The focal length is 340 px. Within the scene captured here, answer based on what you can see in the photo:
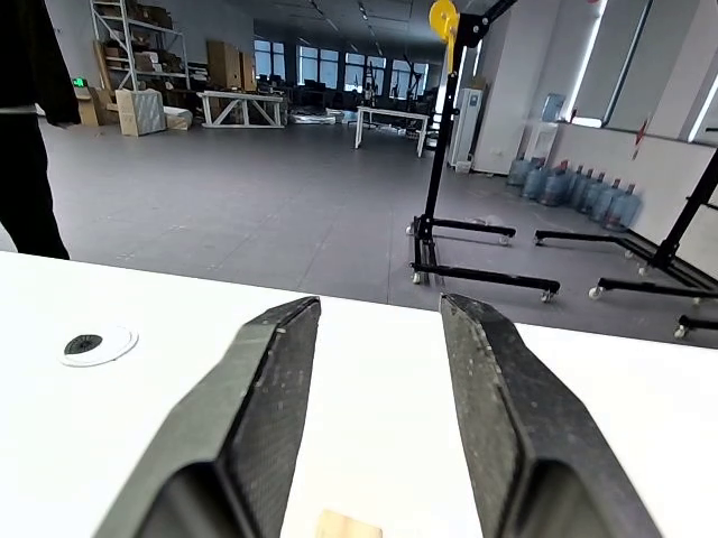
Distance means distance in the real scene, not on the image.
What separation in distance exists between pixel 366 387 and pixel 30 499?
21.1cm

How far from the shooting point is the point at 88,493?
0.189 metres

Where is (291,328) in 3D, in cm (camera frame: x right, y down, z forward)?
(-1.8, 0.9, 7.4)

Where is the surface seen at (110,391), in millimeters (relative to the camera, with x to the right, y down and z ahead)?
(-193, 78, 252)

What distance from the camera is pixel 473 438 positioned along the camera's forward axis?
0.234ft

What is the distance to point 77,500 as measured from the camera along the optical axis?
7.31 inches

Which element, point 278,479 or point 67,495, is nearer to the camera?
point 278,479

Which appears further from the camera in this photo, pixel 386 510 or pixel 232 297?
pixel 232 297

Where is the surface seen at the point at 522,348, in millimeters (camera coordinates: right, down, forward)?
(29, 12, 67)

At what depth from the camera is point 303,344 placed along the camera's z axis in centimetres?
8.3

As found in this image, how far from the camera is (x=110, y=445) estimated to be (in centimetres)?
21.7

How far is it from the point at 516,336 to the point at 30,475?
0.910ft

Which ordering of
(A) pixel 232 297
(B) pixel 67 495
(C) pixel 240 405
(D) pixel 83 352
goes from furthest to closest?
(A) pixel 232 297 > (D) pixel 83 352 > (B) pixel 67 495 > (C) pixel 240 405

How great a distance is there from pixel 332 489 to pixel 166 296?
0.262 metres

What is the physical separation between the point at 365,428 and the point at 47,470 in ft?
0.635

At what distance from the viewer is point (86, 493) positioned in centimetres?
18.9

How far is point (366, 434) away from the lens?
24.7cm

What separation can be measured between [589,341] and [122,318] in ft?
1.547

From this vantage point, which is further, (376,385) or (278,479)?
(376,385)

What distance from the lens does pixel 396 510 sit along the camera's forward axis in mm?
206

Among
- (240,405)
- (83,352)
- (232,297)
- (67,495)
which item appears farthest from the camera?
(232,297)

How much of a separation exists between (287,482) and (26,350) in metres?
0.334

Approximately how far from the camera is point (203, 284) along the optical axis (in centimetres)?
37.9
